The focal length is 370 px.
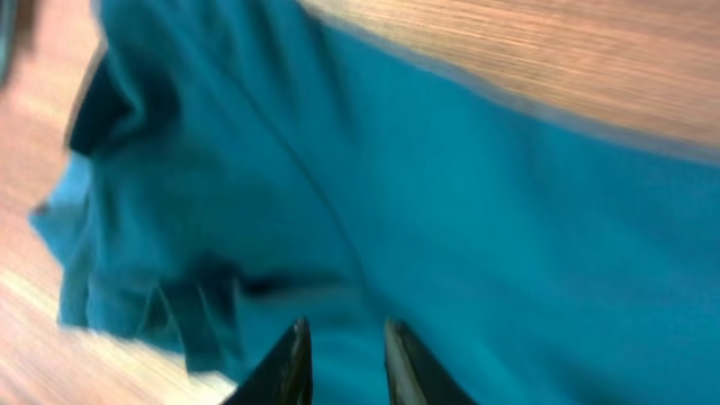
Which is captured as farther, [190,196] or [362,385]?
[190,196]

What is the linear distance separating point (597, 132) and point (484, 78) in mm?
63

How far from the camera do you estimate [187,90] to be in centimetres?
24.5

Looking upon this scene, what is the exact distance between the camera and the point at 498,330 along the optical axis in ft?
0.632

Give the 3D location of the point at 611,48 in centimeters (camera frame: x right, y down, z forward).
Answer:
(12.8, -7.7, 18.1)

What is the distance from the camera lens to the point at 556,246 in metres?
0.181

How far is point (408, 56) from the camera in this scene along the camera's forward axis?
0.210m

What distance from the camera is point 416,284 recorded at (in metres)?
0.207

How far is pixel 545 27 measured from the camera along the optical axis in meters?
0.190

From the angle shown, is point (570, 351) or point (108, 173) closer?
point (570, 351)

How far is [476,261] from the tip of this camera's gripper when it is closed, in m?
0.119

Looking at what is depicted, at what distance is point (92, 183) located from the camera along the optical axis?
0.263 meters

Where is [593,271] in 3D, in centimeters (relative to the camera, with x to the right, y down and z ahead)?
(11.6, 3.4, 17.7)

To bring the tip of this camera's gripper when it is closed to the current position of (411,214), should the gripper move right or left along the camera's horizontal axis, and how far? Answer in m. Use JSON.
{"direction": "right", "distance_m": 0.031}

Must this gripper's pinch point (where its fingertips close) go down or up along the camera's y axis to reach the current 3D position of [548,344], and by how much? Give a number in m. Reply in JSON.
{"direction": "down", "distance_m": 0.038}

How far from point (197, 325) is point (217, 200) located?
83mm

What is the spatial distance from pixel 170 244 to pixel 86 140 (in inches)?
4.25

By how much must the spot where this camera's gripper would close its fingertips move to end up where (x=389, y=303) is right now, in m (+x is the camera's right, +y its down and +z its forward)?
(0.019, 0.024, 0.116)

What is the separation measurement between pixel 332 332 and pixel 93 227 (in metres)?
0.194

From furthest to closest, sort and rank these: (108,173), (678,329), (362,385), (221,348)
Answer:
1. (108,173)
2. (221,348)
3. (362,385)
4. (678,329)

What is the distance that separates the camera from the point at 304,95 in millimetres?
222

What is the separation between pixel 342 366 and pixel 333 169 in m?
0.118

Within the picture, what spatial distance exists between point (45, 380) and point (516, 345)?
36.4 cm

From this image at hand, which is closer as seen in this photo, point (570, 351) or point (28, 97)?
point (570, 351)

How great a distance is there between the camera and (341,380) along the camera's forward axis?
8.54 inches

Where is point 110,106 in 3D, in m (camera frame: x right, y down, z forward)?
(-0.178, -0.069, 0.262)

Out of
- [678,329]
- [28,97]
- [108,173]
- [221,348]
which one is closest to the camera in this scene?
[678,329]
